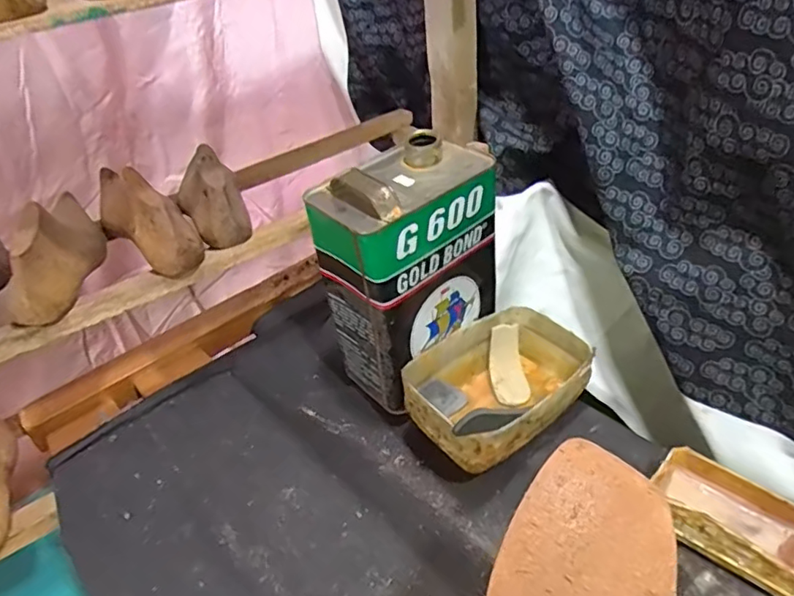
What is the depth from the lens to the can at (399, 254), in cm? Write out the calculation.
Opposite edges: (404, 140), (402, 413)
Physical size across the line of sight ≈ 28.4 cm
Size in the image = √((404 - 402)² + (413 - 140)²) = 273 px
Focal length ≈ 580 px
Depth = focal length · physical size / size in the image = 580 · 28.4 / 273 = 60.3 cm
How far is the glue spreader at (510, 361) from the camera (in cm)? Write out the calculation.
Opposite edges: (498, 324), (514, 406)
Physical size across the line of sight ≈ 9.1 cm
Size in the image = √((514 - 498)² + (406 - 324)²) = 84 px
Depth = focal length · physical size / size in the image = 580 · 9.1 / 84 = 62.8 cm
